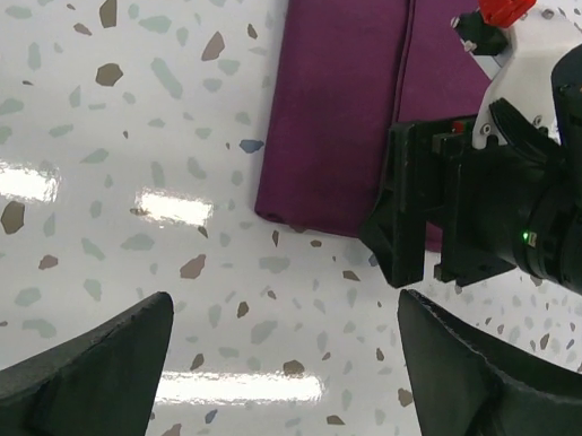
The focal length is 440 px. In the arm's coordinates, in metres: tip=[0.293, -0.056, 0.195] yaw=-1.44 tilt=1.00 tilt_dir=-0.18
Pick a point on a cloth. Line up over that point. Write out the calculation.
Cloth: at (374, 57)
Spot straight below the gripper: (183, 279)
Offset right in the image: about 0.149 m
Offset up in the image: about 0.186 m
Image right, in the arm's axes = (cos(yaw), sin(yaw)) = (cos(-1.44), sin(-1.44)) = (0.130, -0.991)
Image up, in the arm's axes = (-sin(yaw), cos(yaw)) = (0.991, 0.130)
Move = offset right * image right + offset up * image up = 0.149 * (0.130, -0.991) + 0.186 * (0.991, 0.130) = (0.204, -0.123) m
New position = tip + move = (0.293, -0.056) + (0.204, -0.123) = (0.497, -0.179) m
Distance to move = sqrt(0.204^2 + (-0.123)^2) = 0.238 m
Lined up already (within 0.02 m)? 0.238 >= 0.02, so no
